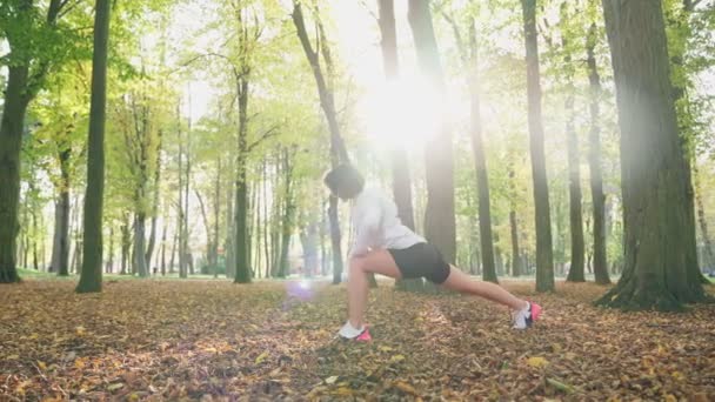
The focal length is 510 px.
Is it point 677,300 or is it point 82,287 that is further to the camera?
point 82,287

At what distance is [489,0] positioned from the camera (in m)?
12.5

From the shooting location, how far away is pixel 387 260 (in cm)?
448

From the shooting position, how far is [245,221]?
57.9 feet

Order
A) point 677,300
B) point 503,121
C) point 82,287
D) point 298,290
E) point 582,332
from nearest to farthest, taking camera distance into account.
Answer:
point 582,332 < point 677,300 < point 82,287 < point 298,290 < point 503,121

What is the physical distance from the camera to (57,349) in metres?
4.61

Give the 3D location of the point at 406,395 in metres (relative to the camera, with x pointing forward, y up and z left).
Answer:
(3.26, -1.25, -0.31)

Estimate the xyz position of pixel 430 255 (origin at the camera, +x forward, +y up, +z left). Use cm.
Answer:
(448, -48, -65)

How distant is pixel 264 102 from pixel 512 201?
52.2 ft

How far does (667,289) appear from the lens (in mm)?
6551

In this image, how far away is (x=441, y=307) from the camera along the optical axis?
25.1 feet

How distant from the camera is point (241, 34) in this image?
17.5 metres

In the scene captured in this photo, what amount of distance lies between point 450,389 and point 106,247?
4665cm

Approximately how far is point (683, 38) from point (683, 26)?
9.8 inches

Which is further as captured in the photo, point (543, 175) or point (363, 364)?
point (543, 175)

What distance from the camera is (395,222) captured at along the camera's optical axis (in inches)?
179

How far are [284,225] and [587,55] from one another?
61.5ft

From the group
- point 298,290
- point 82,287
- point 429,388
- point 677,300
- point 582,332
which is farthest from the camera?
point 298,290

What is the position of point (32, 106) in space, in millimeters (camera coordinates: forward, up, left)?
(15680, 2924, 10042)

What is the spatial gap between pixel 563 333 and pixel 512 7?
9.71 meters

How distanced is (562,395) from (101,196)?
32.5 ft

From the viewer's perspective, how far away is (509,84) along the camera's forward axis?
14.3 metres

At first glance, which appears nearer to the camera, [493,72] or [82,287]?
[82,287]
